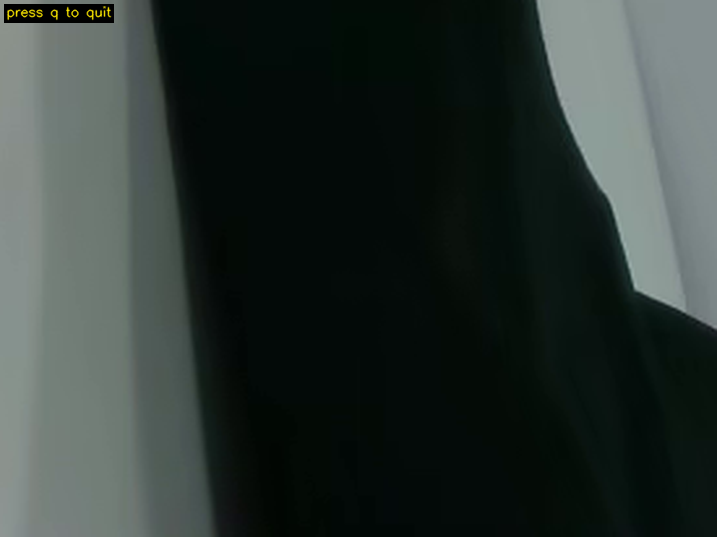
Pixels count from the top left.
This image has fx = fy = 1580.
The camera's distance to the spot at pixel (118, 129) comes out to 8.6 inches.
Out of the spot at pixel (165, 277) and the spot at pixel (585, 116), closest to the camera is the spot at pixel (165, 277).
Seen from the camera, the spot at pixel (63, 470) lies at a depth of 6.9 inches.
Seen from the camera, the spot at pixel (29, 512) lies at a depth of 6.5 inches.
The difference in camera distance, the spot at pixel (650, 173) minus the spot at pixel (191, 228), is 32.1 inches.
